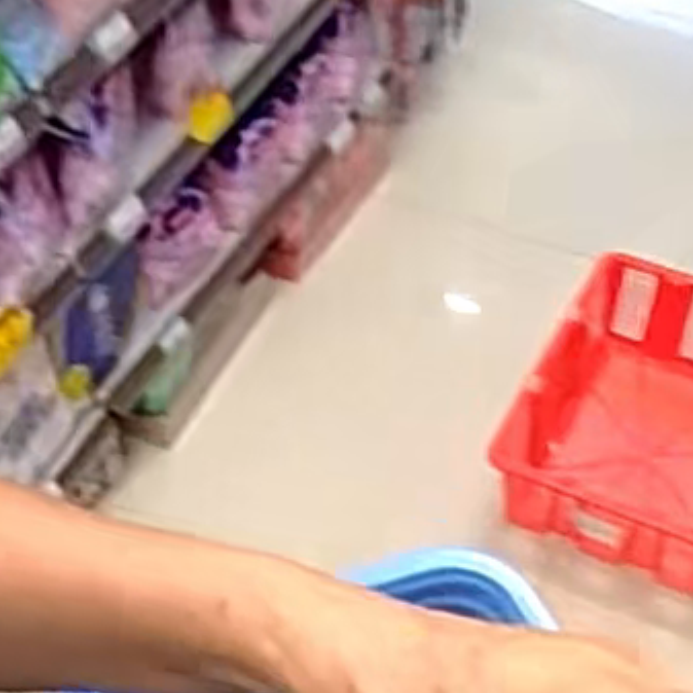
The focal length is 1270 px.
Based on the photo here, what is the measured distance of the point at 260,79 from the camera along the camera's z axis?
5.686 feet

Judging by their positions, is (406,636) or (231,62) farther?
(231,62)

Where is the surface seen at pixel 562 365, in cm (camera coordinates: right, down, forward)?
(31.0, 2.7, 183.1)

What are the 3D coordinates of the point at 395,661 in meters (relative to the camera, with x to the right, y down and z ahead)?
(0.012, 0.079, 0.314)

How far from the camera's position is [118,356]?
1774 mm

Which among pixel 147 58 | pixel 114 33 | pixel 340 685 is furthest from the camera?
pixel 147 58

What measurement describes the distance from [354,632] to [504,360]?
179.6 centimetres

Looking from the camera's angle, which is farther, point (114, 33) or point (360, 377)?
point (360, 377)

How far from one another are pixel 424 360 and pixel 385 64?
1.646 ft

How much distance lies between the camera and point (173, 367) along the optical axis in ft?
6.04

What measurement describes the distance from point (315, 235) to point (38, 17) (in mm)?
794

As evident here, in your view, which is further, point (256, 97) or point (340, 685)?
point (256, 97)

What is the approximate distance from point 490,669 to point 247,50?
150.8 centimetres

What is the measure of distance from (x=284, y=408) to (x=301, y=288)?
0.21m

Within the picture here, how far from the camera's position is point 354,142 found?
2013mm

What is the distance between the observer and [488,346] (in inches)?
82.36

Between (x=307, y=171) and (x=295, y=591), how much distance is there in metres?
1.71

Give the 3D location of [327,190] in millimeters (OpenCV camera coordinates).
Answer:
(-30, -247, 2038)

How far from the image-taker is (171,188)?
172.2 cm

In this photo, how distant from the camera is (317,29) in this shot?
6.250 ft

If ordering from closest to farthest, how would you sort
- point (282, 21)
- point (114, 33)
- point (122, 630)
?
point (122, 630) → point (114, 33) → point (282, 21)

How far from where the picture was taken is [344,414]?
219.6cm

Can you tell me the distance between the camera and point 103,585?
0.37 meters
